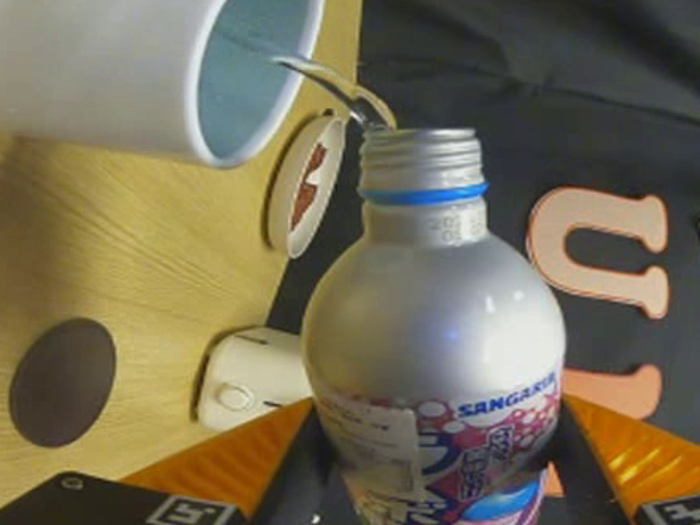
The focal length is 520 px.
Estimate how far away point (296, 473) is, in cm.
10.7
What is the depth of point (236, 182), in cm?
41.7
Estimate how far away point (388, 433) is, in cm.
10.7
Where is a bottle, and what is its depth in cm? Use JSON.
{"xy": [431, 326], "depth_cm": 10.3}
